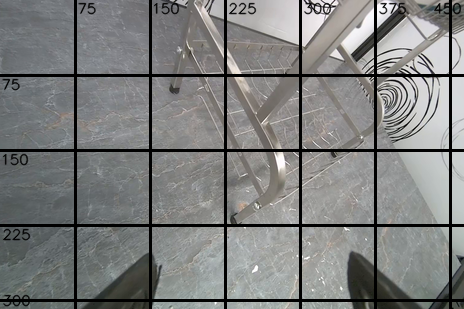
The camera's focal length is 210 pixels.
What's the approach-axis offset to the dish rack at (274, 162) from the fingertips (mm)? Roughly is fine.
109
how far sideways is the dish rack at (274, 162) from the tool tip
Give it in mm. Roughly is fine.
right: 22
